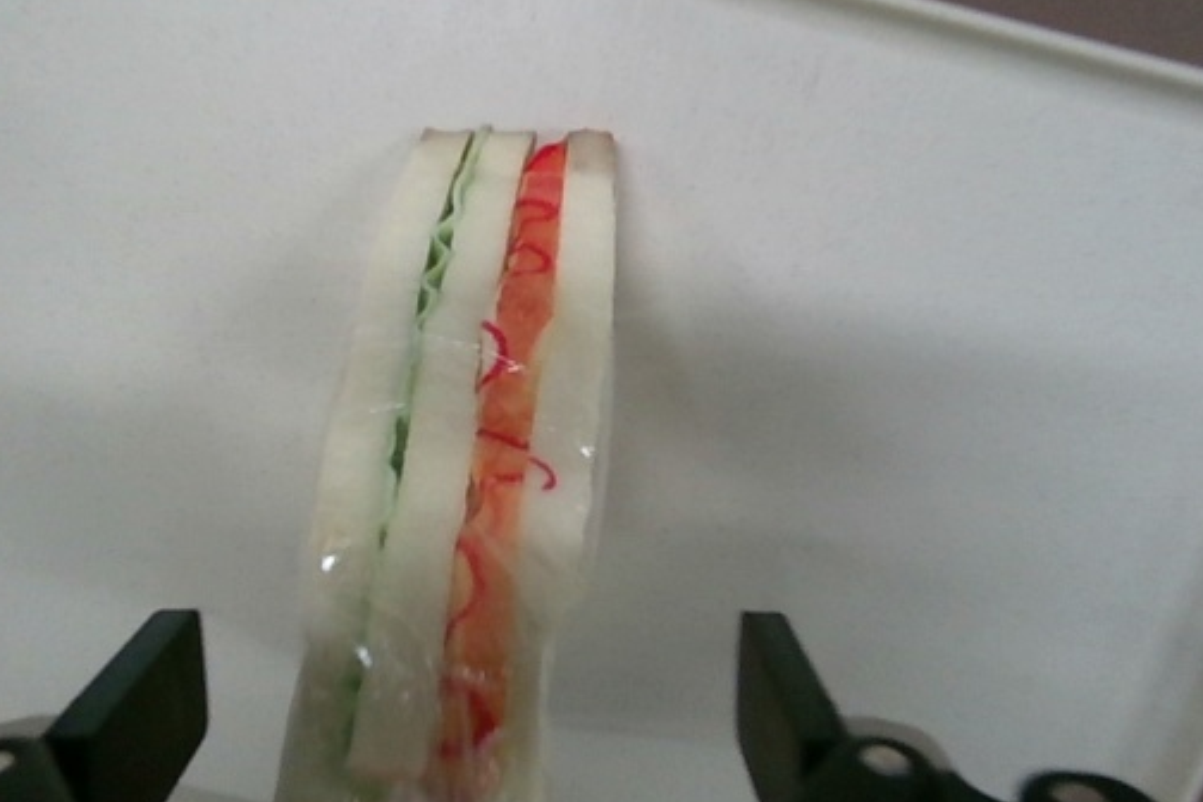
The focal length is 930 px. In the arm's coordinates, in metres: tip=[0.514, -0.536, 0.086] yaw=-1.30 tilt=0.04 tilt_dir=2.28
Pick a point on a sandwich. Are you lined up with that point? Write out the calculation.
Sandwich: at (457, 507)
Going straight down, the gripper lands at: (479, 626)
Error right in the picture: about -0.003 m
Error up in the picture: about 0.024 m
Picture right, in the arm's axes = (cos(yaw), sin(yaw)) = (cos(-1.30), sin(-1.30)) = (0.267, -0.964)
Picture up, in the arm's axes = (-sin(yaw), cos(yaw)) = (0.964, 0.267)
Move = error right * picture right + error up * picture up = -0.003 * (0.267, -0.964) + 0.024 * (0.964, 0.267) = (0.022, 0.009) m
New position = tip + move = (0.514, -0.536) + (0.022, 0.009) = (0.536, -0.527) m
Length of the move = sqrt(0.022^2 + 0.009^2) = 0.024 m
Lined up (within 0.02 m)? 0.024 >= 0.02, so no
